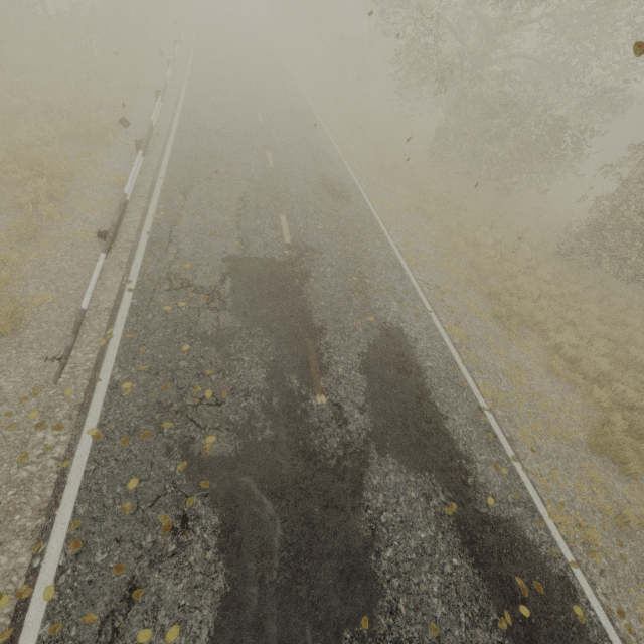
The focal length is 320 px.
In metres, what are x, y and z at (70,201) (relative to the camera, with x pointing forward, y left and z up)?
(8.56, 6.68, 3.20)

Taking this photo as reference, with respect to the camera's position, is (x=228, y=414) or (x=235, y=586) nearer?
(x=235, y=586)

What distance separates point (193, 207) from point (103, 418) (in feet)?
21.2

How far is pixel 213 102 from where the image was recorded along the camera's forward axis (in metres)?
16.0

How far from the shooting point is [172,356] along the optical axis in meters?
5.89

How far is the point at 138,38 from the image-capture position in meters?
20.2

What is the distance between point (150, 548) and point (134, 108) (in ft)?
54.2

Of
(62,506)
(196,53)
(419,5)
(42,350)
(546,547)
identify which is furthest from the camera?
(196,53)

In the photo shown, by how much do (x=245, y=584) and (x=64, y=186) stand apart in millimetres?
10584

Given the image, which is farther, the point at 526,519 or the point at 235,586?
the point at 526,519

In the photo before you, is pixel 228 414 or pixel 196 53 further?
pixel 196 53

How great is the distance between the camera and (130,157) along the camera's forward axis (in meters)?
10.9

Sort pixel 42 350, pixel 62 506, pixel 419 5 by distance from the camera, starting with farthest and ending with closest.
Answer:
1. pixel 419 5
2. pixel 42 350
3. pixel 62 506

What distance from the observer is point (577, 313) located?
10539mm

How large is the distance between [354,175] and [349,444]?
12062 mm

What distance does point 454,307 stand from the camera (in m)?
9.21

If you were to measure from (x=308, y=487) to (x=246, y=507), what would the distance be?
3.06 feet

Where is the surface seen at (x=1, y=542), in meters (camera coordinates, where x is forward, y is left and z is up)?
(3.88, 3.87, -2.66)

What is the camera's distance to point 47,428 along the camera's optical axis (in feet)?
15.8

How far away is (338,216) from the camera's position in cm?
1092

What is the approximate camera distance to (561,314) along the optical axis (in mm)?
10297

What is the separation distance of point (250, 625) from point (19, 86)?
18132 mm

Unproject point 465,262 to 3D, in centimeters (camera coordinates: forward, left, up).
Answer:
(1138, -507, 212)
